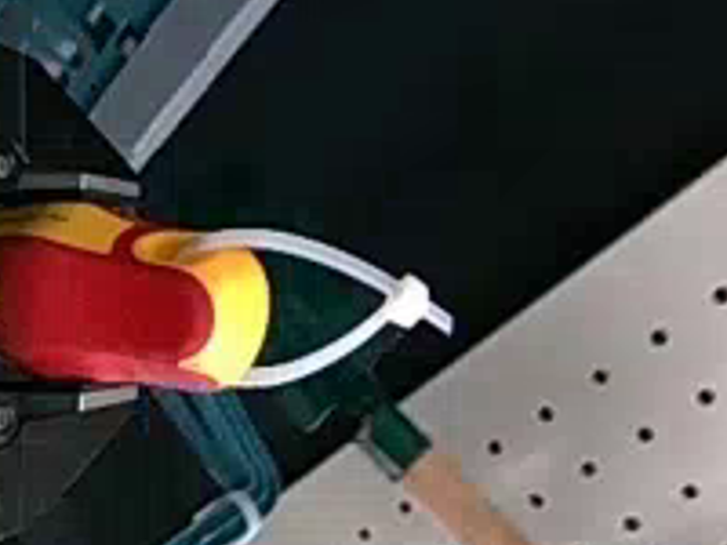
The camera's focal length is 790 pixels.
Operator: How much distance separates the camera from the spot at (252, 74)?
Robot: 37.9 cm.
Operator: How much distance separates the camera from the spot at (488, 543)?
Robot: 23.9 cm.
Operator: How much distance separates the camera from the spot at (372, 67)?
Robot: 35.0 cm.
